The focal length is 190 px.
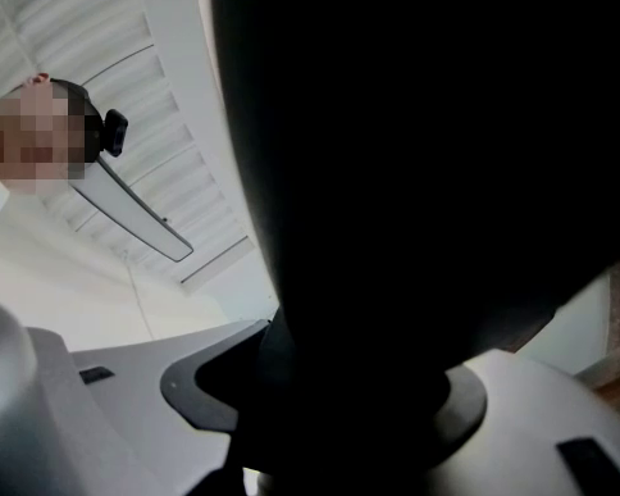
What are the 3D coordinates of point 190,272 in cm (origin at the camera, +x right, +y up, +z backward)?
(-157.7, -34.3, -236.1)

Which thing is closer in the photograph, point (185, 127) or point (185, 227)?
point (185, 127)

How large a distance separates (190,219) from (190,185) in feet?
1.372

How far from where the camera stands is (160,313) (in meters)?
1.592

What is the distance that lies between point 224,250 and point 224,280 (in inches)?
25.24

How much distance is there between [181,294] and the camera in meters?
2.257

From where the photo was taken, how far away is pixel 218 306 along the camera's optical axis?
3.254 metres

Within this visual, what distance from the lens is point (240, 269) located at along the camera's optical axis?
2.994 meters

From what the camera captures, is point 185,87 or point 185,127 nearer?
point 185,87

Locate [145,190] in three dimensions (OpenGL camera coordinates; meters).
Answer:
(-1.244, 0.398, -1.177)

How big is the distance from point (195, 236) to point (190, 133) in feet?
3.776

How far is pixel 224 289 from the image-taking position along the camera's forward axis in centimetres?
315.9

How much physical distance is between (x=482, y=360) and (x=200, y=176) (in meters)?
2.724

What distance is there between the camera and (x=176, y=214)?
1.557 meters

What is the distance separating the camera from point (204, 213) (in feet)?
5.849

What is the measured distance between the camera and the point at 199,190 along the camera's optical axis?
5.028ft

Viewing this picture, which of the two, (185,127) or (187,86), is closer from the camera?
(187,86)

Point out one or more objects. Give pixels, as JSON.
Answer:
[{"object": "dark nozzle", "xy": [465, 136]}]
